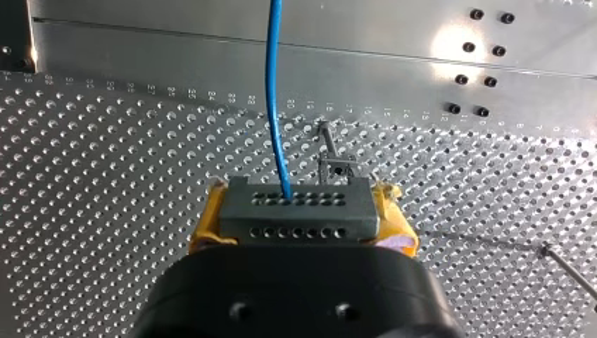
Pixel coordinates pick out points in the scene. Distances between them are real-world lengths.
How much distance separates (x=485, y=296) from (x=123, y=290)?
0.450m

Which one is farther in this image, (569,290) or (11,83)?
(569,290)

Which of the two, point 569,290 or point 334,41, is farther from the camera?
point 569,290

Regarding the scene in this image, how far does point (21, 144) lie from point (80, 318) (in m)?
0.223

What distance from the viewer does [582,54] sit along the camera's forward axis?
43.1cm

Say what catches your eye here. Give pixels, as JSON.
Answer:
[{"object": "blue cable", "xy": [273, 90]}, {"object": "grey connector", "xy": [296, 224]}]

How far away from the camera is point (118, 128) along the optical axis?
462 millimetres

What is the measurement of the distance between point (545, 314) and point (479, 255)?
135mm

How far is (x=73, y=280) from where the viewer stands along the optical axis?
1.659 ft

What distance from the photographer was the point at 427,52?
0.432m

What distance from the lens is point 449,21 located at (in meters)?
0.420

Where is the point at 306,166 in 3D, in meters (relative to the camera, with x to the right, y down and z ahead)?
(0.007, -0.016, 0.480)

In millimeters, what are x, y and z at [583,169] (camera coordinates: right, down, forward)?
(319, -12, 479)

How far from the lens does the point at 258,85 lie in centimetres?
44.6

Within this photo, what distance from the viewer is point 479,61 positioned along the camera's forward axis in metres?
0.435

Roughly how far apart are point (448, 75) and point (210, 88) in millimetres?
249

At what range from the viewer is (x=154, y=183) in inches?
18.34
